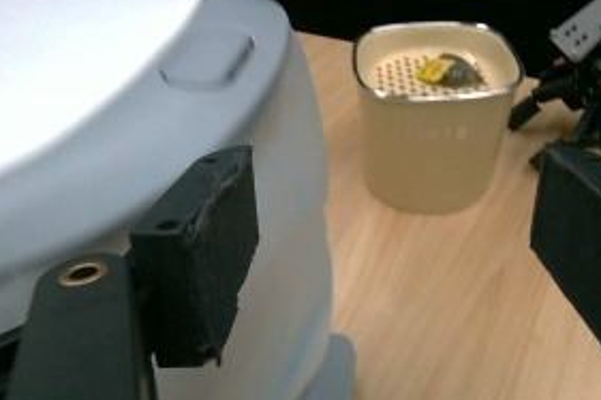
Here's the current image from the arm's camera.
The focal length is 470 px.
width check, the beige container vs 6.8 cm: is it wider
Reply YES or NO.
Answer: YES
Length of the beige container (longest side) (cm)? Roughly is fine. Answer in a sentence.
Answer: The overall length of the beige container works out to 19 cm.
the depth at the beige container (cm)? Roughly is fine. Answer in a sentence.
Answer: Looking through the camera, the beige container is about 37 cm away.
